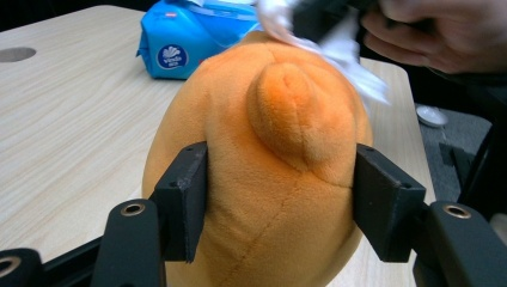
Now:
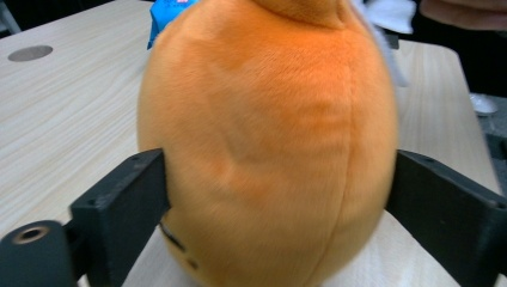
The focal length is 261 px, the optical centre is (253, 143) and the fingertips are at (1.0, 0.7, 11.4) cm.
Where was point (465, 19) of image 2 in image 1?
[395, 55]
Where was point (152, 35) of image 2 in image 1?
[141, 44]
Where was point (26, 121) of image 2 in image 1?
[17, 120]
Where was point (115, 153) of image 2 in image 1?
[109, 151]
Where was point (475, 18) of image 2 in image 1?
[401, 55]
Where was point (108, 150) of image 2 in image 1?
[101, 147]
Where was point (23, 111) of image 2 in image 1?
[12, 111]
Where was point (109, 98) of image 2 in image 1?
[99, 100]
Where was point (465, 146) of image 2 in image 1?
[409, 148]
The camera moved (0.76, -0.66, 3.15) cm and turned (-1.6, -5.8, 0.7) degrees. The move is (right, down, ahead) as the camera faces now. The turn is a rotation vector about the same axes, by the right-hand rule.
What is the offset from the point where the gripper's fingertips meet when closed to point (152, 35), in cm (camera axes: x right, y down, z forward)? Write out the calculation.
Match in image 1: (141, 44)
Lens distortion: small
With the camera's turn undone = (141, 44) rotated by (1.6, 5.8, -0.7) degrees = (169, 41)
Disparity in x = 169 - 152 = 17 px
Pixels from centre = 169 - 253 = -84 px
Depth = (focal length * move right - pixels from centre * move ahead) / disparity = (261 * 0.76 - (-84) * 3.15) / 17 = (198.36 - (-264.6)) / 17 = 462.96 / 17 = 27.2 cm
Right of the camera ~ -10.6 cm
Down from the camera ~ -11.4 cm
Offset = (right, down, depth) - fingertips = (-10.6, -11.4, 27.2) - (1.0, 0.7, 11.4) = (-11.6, -12.1, 15.8) cm
Would closing now pinch that exact spot? no
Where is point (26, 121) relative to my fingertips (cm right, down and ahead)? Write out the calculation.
Match in image 1: (17, 120)
Lens distortion: small
With the camera's turn undone = (17, 120) rotated by (1.6, 5.8, -0.7) degrees = (60, 117)
Disparity in x = 60 - 26 = 34 px
Pixels from centre = 60 - 253 = -193 px
Depth = (focal length * move right - pixels from centre * move ahead) / disparity = (261 * 0.76 - (-193) * 3.15) / 34 = (198.36 - (-607.95)) / 34 = 806.31 / 34 = 23.7 cm
Right of the camera ~ -20.9 cm
Down from the camera ~ -2.1 cm
Offset = (right, down, depth) - fingertips = (-20.9, -2.1, 23.7) - (1.0, 0.7, 11.4) = (-21.9, -2.8, 12.3) cm
Would closing now pinch that exact spot? no
